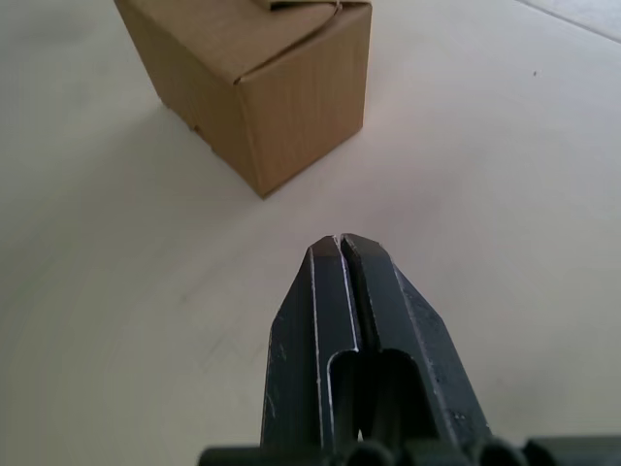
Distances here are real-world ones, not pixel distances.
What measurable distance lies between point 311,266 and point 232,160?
0.404 feet

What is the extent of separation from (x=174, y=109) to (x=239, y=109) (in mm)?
87

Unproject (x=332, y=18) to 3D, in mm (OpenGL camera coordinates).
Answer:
(9, 84, -150)

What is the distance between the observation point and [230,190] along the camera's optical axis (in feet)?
0.605

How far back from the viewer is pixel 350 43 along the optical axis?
0.159m

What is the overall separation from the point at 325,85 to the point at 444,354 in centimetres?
13.4

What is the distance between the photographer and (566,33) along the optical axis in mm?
232

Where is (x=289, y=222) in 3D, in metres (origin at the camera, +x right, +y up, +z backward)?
(-0.009, 0.003, -0.173)

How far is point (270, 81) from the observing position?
0.144 meters

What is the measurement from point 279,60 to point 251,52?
11mm

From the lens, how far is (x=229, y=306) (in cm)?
15.3

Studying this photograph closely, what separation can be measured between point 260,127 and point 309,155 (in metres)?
0.039

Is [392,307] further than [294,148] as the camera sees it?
No

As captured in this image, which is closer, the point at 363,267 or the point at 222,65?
the point at 363,267

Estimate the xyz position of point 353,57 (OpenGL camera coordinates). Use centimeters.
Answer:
(1.9, 7.5, -16.5)

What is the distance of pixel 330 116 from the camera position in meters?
0.180

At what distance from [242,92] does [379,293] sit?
101 millimetres

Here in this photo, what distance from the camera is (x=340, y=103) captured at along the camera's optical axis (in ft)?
0.586

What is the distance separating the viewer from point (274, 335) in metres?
0.066

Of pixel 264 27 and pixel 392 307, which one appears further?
pixel 264 27

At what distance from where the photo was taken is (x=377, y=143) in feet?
0.643
